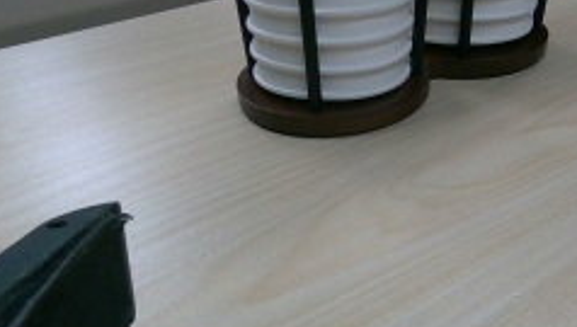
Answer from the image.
Q: distance between point x=282, y=61 and point x=432, y=39?
a) 37.4 centimeters b) 5.1 centimeters c) 19.3 centimeters d) 9.9 centimeters
Answer: d) 9.9 centimeters
Work out how far point x=282, y=61 is from the camera's viewpoint.
a) 39.0 centimeters b) 25.4 centimeters
Answer: b) 25.4 centimeters
Is point x=432, y=39 more in the foreground than point x=335, y=238?
a) Yes b) No
Answer: b) No
How much greater is the camera distance to point x=364, y=32 than to point x=551, y=226?
a) 10.5 centimeters b) 5.6 centimeters
Answer: b) 5.6 centimeters
